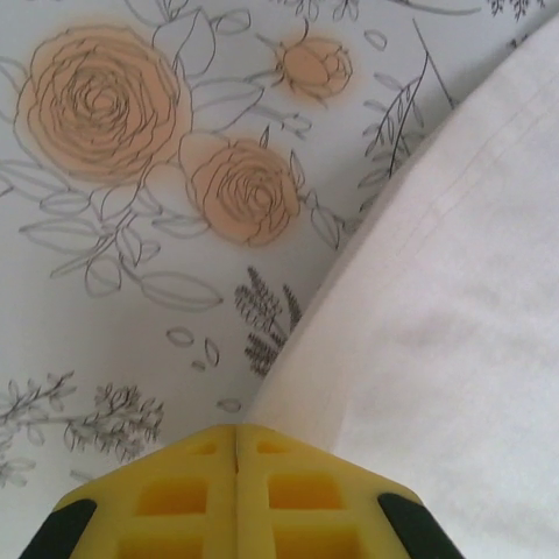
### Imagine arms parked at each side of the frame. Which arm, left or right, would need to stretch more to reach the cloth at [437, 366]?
left

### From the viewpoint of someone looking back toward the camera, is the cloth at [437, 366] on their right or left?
left

